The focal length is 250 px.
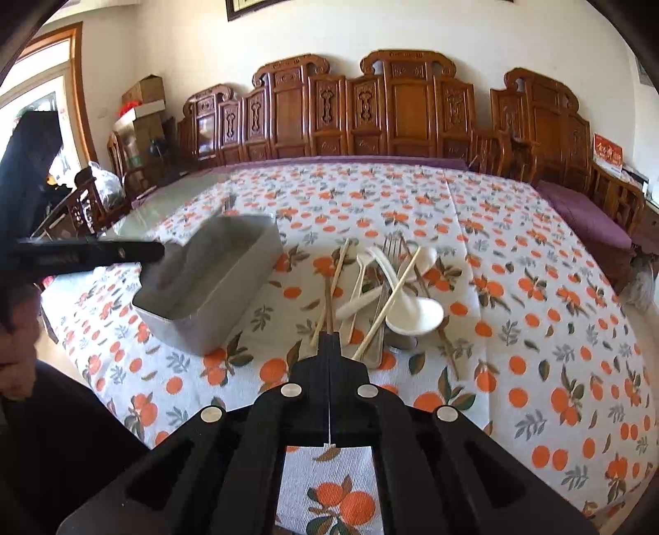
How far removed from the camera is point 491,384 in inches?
6.88

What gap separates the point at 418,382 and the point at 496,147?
2.973 ft

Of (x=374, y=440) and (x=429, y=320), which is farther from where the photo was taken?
(x=429, y=320)

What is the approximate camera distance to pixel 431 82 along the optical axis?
3.110ft

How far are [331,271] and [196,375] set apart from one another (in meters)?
0.201

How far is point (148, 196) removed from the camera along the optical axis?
128.5 cm

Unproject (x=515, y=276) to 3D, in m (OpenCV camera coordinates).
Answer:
(0.250, -0.002, 0.273)

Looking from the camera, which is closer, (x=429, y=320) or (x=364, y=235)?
(x=429, y=320)

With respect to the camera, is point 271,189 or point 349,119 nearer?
point 271,189

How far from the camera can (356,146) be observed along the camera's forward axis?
126.1 centimetres

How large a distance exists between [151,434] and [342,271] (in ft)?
0.943

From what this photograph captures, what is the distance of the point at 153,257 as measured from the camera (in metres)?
0.159

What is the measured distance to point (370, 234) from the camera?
0.380 meters

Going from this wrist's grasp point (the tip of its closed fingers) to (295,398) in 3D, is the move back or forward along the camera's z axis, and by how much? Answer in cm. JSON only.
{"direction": "back", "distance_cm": 5.4}

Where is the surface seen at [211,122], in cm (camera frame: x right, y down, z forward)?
(-84.6, -113.4, 145.6)

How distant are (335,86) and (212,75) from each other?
98.8 cm

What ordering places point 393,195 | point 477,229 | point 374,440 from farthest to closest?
1. point 393,195
2. point 477,229
3. point 374,440

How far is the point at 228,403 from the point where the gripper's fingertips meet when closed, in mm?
131

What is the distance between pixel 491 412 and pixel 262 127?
5.604 feet

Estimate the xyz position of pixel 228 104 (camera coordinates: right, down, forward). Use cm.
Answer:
(-69.0, -120.0, 135.9)

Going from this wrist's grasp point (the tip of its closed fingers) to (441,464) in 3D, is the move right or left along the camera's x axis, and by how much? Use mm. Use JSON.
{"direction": "right", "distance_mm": 30}

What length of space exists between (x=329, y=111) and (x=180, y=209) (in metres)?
1.043

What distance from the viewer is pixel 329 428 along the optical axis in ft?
0.219

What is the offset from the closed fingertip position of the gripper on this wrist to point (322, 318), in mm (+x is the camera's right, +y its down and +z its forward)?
(-7, 5, 130)

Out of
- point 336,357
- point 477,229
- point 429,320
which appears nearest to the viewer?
point 336,357

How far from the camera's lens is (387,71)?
997 mm

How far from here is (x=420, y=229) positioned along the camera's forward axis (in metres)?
0.381
